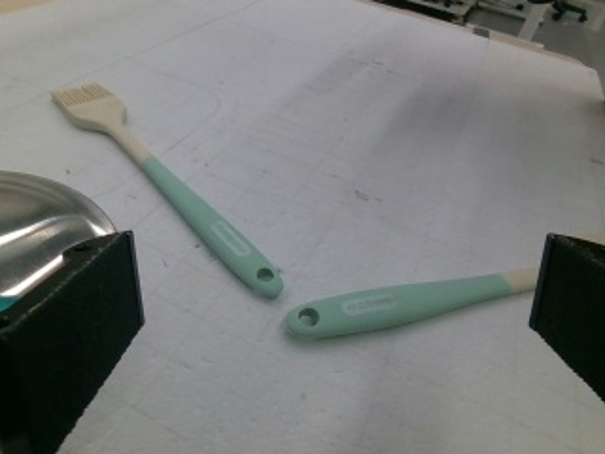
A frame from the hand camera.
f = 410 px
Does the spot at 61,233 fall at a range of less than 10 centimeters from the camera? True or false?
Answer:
False
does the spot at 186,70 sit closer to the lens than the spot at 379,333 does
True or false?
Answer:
False
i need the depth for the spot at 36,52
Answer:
30.2 centimeters
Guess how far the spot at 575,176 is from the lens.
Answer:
28.8 centimeters
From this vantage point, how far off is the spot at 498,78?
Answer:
40.6 centimeters
